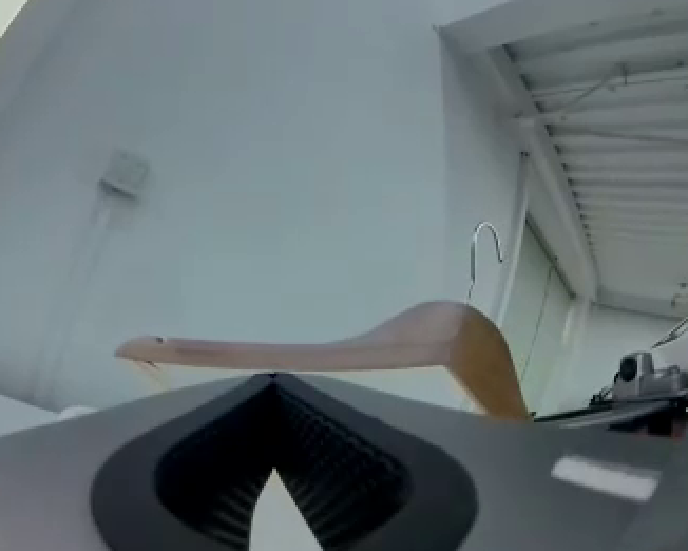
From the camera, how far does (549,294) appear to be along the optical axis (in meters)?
3.51

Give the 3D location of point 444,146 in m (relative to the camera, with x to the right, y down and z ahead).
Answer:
(0.434, -0.522, 1.266)

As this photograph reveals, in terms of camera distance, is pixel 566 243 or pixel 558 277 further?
pixel 558 277

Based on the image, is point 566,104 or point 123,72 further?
point 566,104

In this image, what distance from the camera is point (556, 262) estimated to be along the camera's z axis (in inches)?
137.17

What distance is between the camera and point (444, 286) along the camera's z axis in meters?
1.40

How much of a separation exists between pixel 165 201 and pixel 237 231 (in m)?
0.19

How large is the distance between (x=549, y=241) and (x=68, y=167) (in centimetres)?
371.0

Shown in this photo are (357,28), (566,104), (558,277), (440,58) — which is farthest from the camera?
(558,277)

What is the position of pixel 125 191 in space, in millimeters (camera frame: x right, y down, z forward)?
(-443, -164, 537)

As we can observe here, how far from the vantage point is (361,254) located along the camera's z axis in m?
1.03

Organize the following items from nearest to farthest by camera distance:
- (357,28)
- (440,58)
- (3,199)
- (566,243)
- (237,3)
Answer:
(3,199), (237,3), (357,28), (440,58), (566,243)

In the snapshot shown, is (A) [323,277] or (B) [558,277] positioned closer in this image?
(A) [323,277]

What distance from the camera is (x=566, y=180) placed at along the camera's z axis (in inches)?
94.41

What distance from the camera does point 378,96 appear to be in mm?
975

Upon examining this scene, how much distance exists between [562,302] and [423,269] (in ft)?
12.79

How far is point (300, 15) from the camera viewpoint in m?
0.73

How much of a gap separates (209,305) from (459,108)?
1.32m

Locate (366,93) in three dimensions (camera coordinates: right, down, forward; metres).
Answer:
(0.090, -0.581, 0.937)

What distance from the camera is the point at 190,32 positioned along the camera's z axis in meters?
0.55

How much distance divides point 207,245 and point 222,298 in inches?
5.41

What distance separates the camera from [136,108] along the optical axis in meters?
0.52

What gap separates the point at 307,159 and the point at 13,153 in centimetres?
70.2
